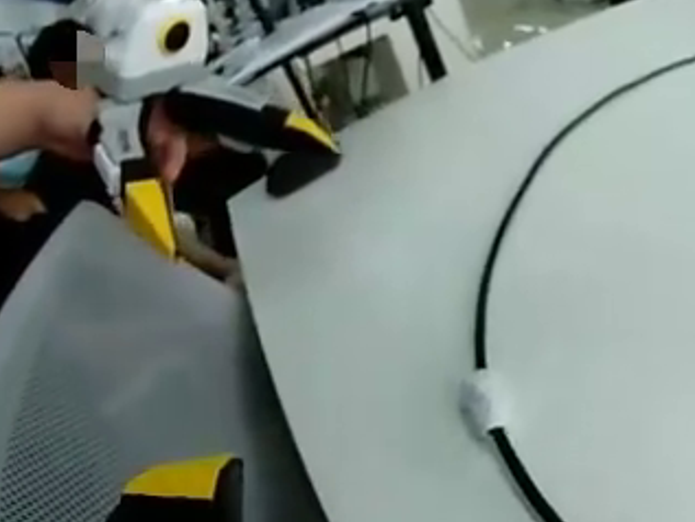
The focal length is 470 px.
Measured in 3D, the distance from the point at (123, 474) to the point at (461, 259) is 0.260 meters.
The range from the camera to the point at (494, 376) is 0.215 meters.
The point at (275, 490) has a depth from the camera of 0.252 meters.
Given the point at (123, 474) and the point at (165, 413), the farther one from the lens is the point at (165, 413).
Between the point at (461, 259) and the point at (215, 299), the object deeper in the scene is the point at (215, 299).
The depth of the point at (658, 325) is 0.203 meters.
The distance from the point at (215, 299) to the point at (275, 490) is 0.192 meters.
